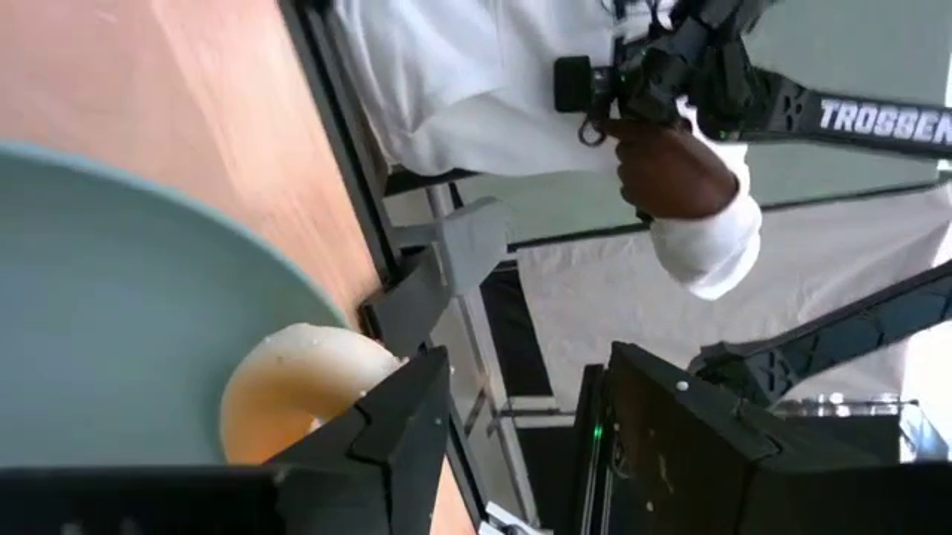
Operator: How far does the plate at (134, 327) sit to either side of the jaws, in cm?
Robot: For the plate at (134, 327): 7.5 centimeters to the left.
